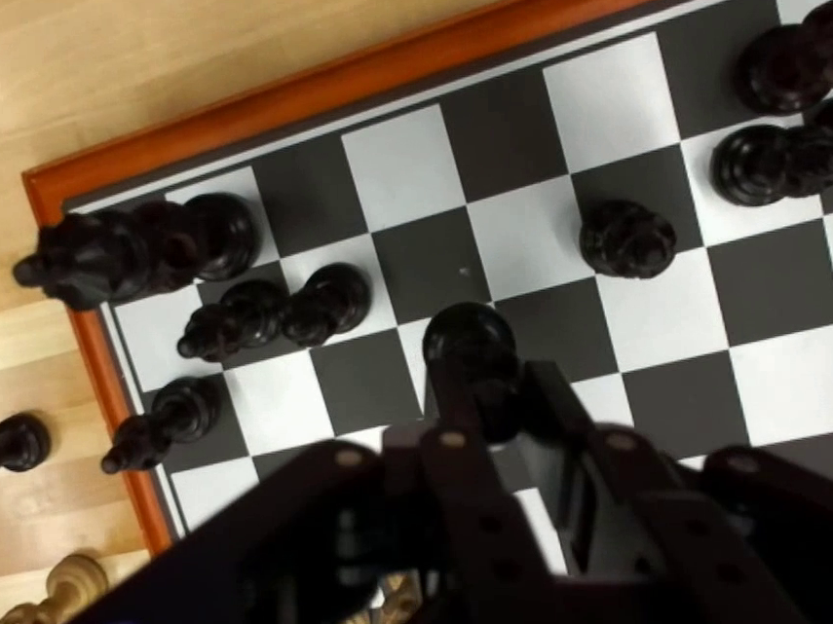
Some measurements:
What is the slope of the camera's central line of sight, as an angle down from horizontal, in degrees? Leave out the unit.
78
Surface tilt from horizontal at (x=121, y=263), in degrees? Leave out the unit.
85
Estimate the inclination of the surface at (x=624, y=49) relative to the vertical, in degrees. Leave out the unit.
88
